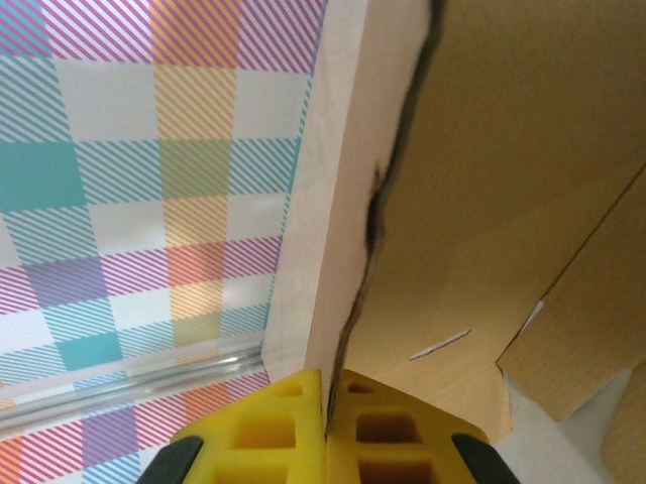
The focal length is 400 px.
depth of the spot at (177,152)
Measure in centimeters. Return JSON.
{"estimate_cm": 48.2}
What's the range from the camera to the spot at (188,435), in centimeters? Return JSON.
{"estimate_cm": 6.4}
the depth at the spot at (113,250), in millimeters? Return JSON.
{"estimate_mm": 546}
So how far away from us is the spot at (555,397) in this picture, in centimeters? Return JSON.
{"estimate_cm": 21.5}
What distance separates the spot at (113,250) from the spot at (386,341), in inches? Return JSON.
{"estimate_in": 19.7}
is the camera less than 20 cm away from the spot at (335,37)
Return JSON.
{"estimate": false}
